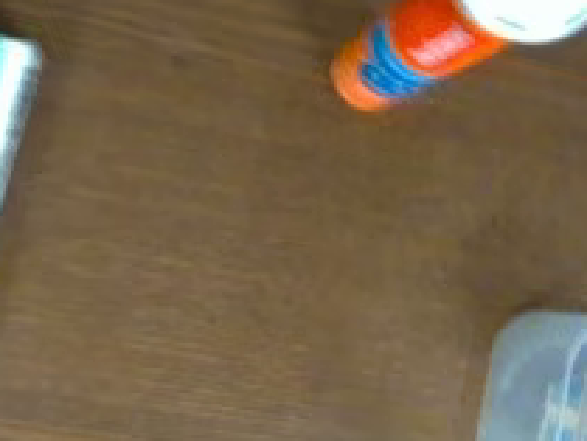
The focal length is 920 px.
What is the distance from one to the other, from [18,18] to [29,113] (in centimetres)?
3.6

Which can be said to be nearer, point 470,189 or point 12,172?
point 12,172

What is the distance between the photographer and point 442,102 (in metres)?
0.347

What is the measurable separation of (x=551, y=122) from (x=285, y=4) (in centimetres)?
10.7

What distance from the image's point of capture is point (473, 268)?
347 mm

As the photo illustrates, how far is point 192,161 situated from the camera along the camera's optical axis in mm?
331

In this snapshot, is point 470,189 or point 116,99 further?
point 470,189

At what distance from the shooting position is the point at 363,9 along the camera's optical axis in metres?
0.344

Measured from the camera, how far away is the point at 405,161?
34.4cm

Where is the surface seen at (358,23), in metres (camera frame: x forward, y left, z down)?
(0.343, -0.022, -0.072)

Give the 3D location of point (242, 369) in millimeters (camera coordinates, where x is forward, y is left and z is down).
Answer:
(331, 19, 53)

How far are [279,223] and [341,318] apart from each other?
0.041 m

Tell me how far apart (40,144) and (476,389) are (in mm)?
180

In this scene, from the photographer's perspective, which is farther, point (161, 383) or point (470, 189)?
point (470, 189)

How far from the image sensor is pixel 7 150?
30.4cm

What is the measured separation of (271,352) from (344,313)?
0.030 metres

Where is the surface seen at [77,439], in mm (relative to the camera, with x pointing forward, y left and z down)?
(320, 78, 79)

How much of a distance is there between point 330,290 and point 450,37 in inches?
5.19

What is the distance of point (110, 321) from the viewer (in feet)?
1.062

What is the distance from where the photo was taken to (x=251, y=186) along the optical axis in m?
0.334

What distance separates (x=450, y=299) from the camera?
34.5 cm
